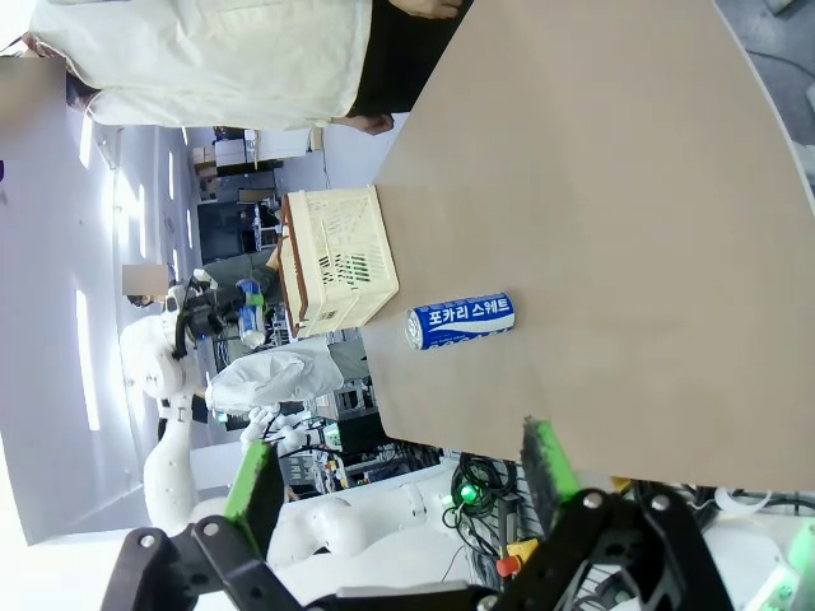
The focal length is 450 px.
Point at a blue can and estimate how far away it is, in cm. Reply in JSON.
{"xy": [456, 321], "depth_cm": 54.6}
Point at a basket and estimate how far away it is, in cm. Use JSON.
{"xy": [338, 273], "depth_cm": 91.8}
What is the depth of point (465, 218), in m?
0.648
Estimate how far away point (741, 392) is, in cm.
27.9
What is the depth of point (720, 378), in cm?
29.8
